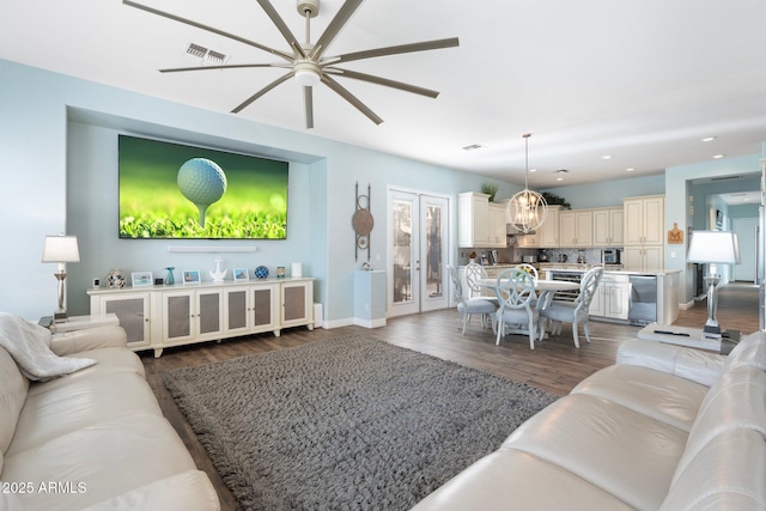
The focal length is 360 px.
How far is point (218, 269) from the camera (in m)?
4.676
